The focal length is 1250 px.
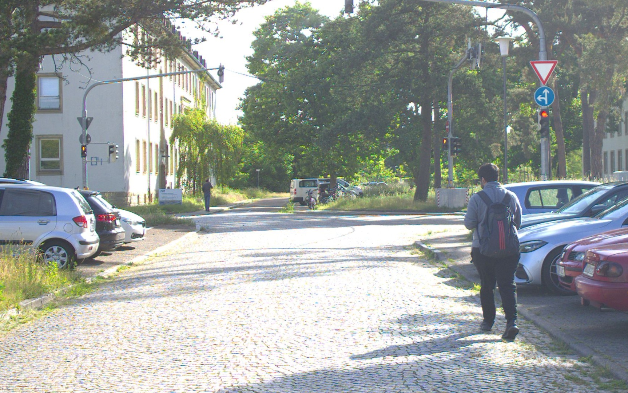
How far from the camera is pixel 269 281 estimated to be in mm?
18639

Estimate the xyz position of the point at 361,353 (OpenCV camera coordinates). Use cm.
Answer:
(42, 137, 1097)

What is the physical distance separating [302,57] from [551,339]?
221ft

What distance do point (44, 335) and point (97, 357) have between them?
2022 mm

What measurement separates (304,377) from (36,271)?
8.82 m

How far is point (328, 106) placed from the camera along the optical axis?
253 ft

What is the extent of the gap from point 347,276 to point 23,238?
5618 millimetres

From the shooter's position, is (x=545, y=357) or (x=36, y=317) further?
(x=36, y=317)

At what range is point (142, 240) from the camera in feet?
95.6

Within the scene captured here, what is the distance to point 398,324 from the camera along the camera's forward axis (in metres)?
13.1

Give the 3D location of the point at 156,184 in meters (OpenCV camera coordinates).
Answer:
(-9.85, -0.76, 78.09)

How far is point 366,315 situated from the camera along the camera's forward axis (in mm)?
13947

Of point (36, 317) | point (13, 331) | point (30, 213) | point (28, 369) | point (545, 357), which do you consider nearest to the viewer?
point (28, 369)

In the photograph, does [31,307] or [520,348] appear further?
[31,307]

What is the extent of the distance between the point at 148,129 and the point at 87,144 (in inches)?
231

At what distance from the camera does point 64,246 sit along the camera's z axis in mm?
21063

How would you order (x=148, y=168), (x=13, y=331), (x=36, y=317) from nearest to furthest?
(x=13, y=331) < (x=36, y=317) < (x=148, y=168)

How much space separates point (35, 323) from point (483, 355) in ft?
19.0

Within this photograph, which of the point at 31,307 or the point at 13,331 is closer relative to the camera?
the point at 13,331

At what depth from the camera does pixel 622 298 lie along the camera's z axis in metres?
12.0

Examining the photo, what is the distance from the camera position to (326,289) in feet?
56.6

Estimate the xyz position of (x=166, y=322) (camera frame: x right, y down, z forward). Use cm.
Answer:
(-159, 135, 1347)

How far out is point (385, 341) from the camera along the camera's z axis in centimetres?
1184
